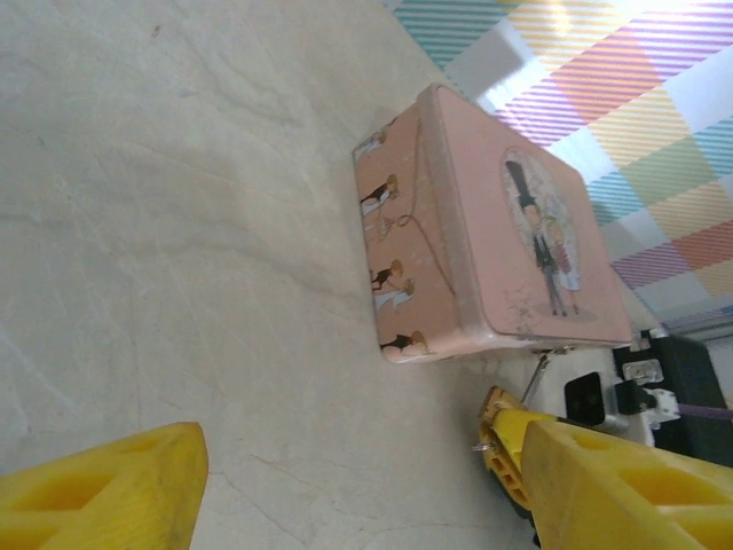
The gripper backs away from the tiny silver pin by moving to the left.
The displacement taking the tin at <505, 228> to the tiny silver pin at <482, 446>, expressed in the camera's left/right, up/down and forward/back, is 1.2 cm to the left, 15.2 cm down and 1.3 cm forward.
